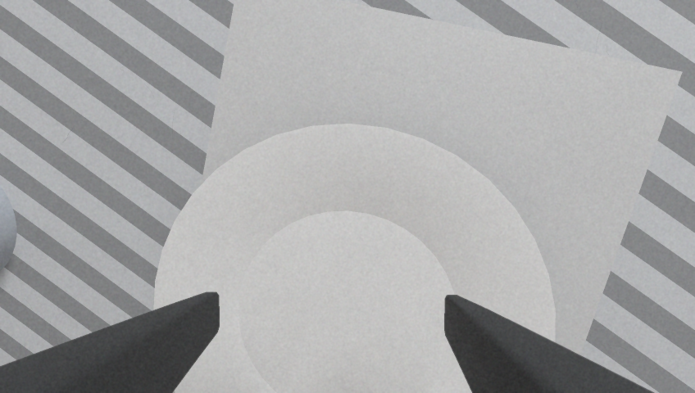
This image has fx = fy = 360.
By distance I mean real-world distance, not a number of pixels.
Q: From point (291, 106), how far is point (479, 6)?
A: 4.9 inches
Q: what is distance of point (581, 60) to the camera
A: 8.1 inches
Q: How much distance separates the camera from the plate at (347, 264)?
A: 9.1 inches
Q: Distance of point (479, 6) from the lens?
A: 8.2 inches
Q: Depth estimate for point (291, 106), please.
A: 8.9 inches
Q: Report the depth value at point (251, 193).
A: 8.8 inches
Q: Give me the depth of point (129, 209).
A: 9.8 inches
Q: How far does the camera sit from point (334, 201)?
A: 8.8 inches
